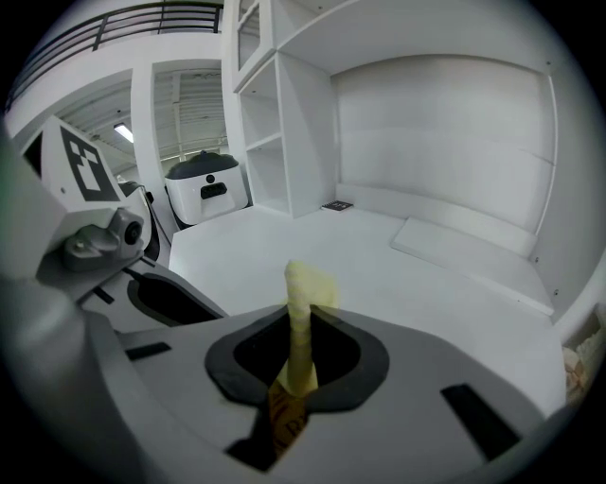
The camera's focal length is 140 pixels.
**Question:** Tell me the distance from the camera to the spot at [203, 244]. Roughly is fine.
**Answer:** 35 cm

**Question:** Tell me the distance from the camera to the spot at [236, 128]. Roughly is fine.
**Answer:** 106 cm

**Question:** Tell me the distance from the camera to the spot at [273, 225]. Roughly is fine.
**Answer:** 42 cm

